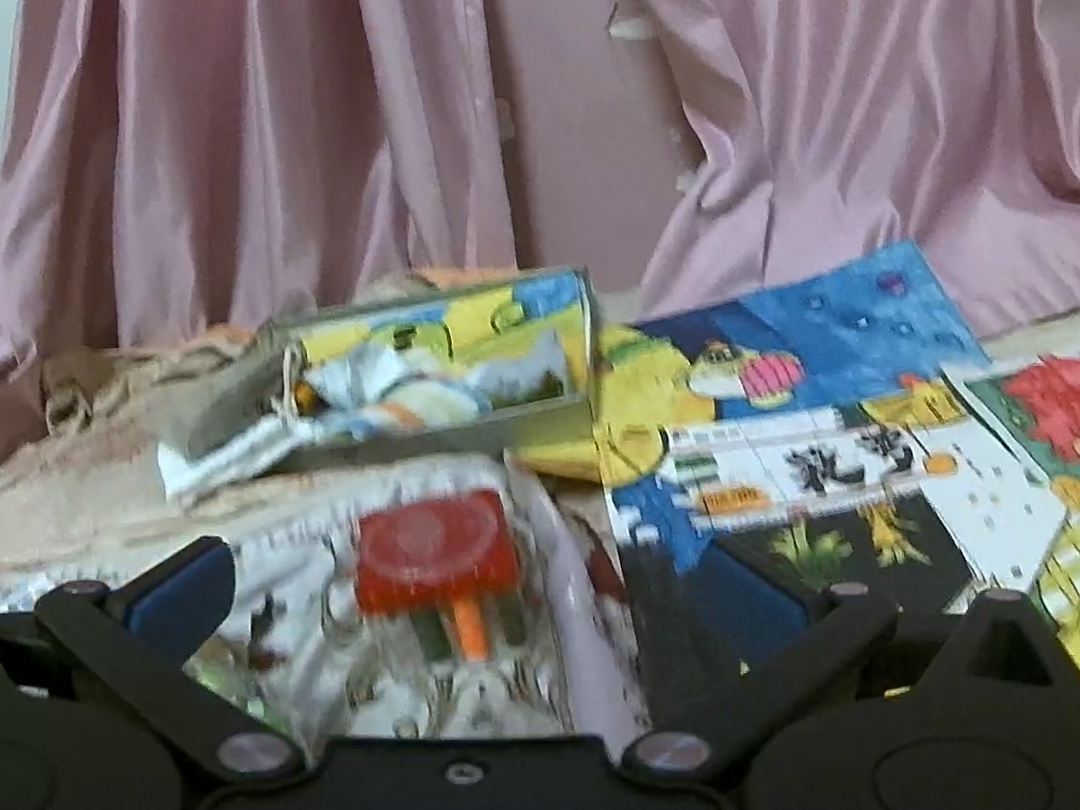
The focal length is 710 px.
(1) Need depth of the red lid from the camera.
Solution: 0.361 meters.
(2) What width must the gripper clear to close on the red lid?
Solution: 0.081 meters.
